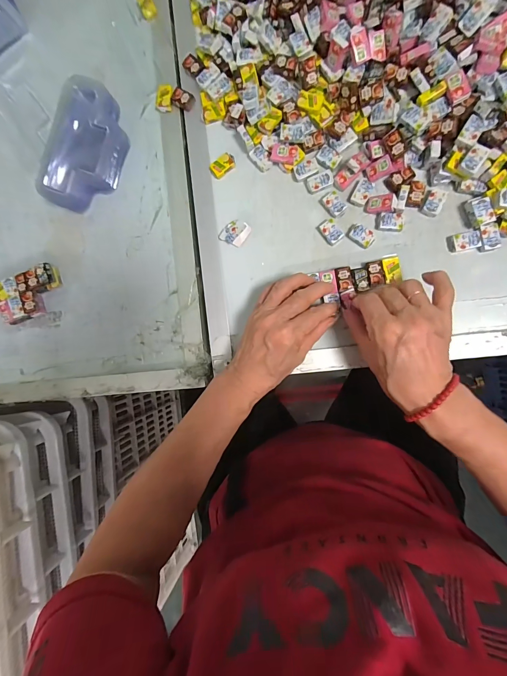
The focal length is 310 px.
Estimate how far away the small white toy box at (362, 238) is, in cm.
34.0
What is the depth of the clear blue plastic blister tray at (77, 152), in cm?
37.2
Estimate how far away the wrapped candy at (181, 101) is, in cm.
36.8
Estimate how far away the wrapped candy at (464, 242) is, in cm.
32.3
